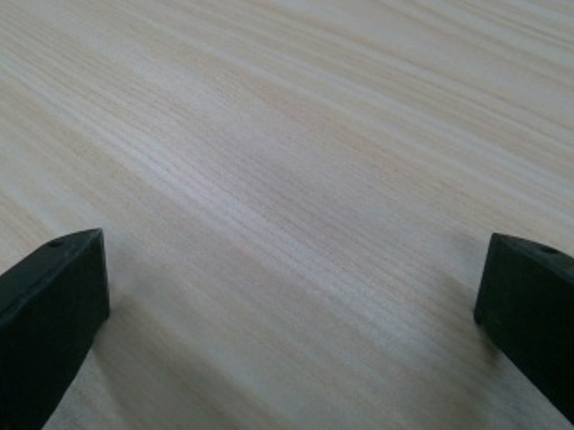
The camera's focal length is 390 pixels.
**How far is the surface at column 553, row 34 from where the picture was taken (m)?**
~0.156 meters

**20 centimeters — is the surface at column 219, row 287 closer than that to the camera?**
yes

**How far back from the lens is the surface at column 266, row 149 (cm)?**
~12.3 centimeters

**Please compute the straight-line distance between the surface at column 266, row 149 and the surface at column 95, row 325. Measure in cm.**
~7.0 centimeters

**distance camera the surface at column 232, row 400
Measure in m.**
~0.090 meters

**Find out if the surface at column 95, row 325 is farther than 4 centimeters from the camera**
yes

